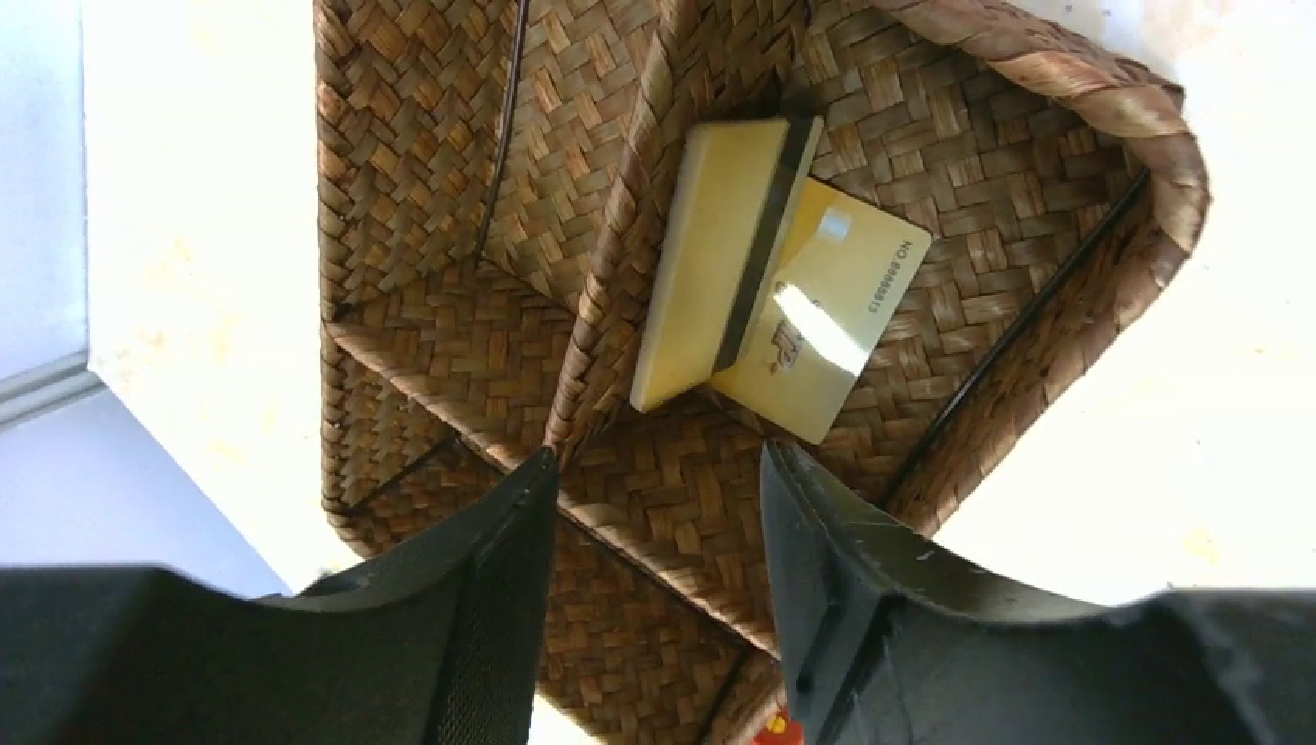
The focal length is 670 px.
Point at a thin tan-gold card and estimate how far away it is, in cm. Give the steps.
Position in the image: (852, 252)
Edge pixels: (772, 289), (876, 341)
Apparent size = sqrt((876 - 772)^2 + (341 - 289)^2) = 116 px
Real size: about 3.7 cm
Depth = focal length * real size / apparent size = 670 * 3.7 / 116 = 21.4 cm
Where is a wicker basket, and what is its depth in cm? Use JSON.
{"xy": [1007, 135], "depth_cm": 17.1}
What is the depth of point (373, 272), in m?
0.231
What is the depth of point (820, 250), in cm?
20.7
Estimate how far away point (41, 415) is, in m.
0.585
